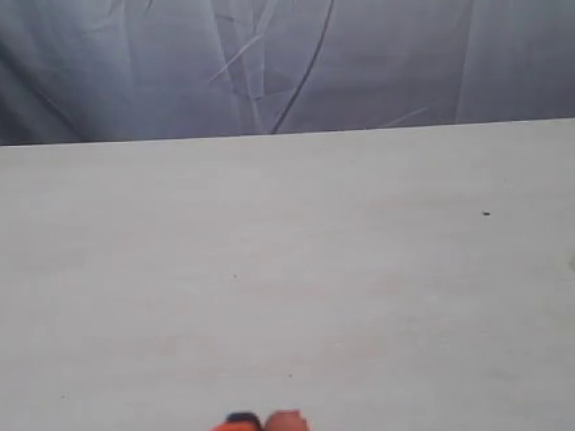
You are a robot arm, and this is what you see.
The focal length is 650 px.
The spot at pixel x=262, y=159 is 0.0 cm above the table.
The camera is 25.8 cm above the table.
